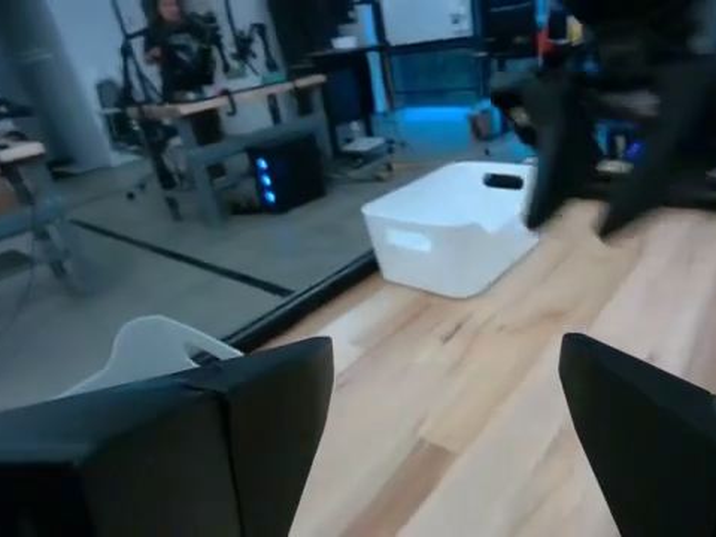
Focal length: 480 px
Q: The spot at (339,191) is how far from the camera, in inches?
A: 146.1in
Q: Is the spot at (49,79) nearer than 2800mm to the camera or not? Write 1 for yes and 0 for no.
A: 0
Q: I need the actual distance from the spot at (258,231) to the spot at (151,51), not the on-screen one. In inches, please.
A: 51.3in
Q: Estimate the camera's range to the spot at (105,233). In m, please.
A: 3.731m
